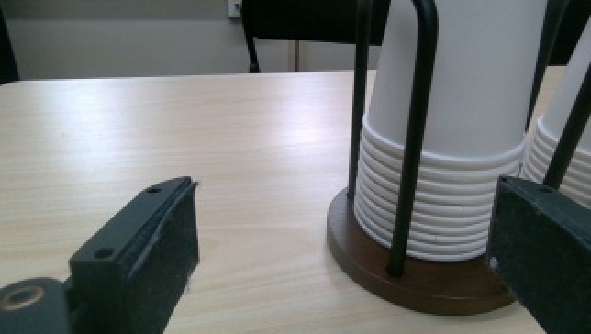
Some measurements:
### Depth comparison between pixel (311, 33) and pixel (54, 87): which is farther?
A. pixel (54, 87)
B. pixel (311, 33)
B. pixel (311, 33)

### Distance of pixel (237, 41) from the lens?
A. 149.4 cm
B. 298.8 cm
A. 149.4 cm

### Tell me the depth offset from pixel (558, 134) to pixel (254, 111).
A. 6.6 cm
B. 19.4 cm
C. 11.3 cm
B. 19.4 cm

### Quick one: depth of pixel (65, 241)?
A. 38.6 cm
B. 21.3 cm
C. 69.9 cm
B. 21.3 cm

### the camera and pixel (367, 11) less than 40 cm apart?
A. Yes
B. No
A. Yes

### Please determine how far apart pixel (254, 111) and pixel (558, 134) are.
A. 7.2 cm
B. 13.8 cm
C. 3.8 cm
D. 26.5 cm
D. 26.5 cm

